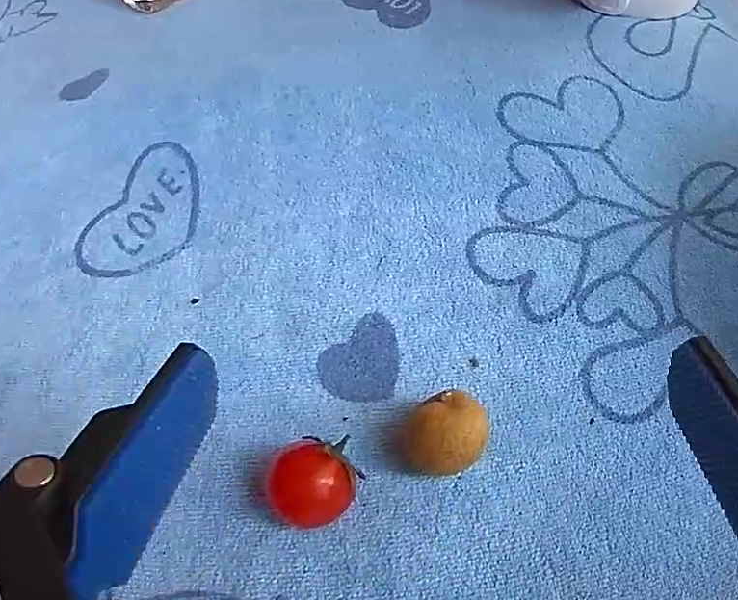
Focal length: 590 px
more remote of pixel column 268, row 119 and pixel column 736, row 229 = Pixel column 268, row 119
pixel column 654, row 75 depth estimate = 0.313m
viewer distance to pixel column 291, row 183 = 0.271m
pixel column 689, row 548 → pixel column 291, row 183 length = 0.224m
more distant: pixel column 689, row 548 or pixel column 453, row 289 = Pixel column 453, row 289
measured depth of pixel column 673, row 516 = 0.173m
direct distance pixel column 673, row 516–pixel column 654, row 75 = 0.265m
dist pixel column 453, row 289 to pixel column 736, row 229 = 0.144m
